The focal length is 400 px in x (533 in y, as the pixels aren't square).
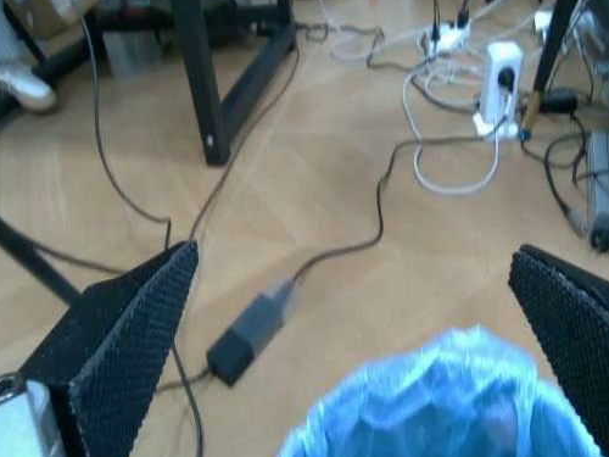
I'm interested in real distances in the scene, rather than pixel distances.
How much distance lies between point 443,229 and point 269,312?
0.368m

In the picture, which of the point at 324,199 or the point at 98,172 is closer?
the point at 324,199

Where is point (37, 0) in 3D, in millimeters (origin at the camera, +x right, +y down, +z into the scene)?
(-830, -530, 1279)

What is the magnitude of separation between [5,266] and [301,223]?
0.649 meters

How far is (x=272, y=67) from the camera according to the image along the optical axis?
1.367 m

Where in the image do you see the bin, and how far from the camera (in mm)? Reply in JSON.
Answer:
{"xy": [459, 446], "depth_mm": 290}

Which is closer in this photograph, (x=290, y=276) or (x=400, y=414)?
(x=400, y=414)

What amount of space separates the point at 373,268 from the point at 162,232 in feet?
1.552

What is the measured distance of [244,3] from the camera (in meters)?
1.600

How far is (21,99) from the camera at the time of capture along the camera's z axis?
4.549 ft

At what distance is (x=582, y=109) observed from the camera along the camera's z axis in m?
1.006

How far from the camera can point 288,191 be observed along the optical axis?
3.031 ft

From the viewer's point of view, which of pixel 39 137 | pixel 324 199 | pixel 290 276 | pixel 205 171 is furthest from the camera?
pixel 39 137

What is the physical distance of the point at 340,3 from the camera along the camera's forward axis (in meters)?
1.979

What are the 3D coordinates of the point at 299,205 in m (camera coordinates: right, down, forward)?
(-0.010, -0.038, 0.883)

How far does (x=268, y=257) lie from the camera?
2.560 feet

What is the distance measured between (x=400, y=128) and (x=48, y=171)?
0.994m

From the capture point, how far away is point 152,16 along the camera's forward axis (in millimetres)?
1577
